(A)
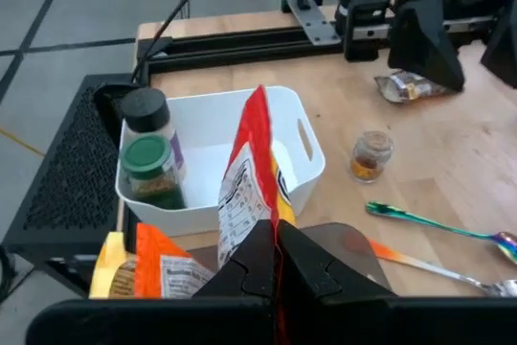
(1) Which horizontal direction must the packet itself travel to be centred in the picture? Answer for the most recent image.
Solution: left
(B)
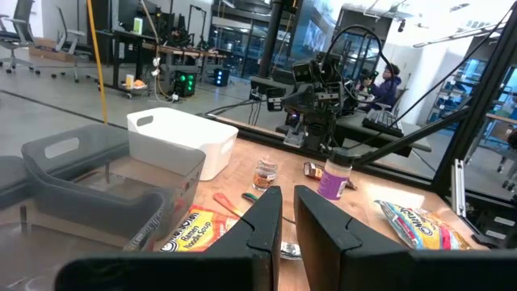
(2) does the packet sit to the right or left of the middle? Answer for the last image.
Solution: right
